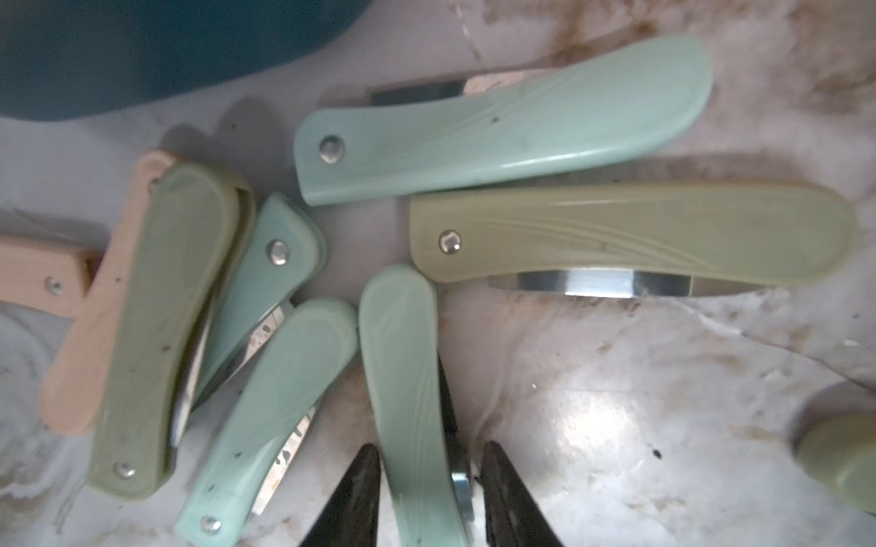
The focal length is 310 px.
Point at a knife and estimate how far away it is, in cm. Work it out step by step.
Pixel: (591, 115)
Opposite edges: (296, 170), (711, 84)
Size in the image = √((711 − 296)² + (170 − 84)²) = 424 px
Physical size ≈ 9.4 cm
Distance = focal length × physical size ÷ size in the image = 310 × 9.4 ÷ 424 = 6.9 cm
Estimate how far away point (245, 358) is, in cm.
9.2
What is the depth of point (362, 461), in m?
0.084
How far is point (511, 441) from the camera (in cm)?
9.1
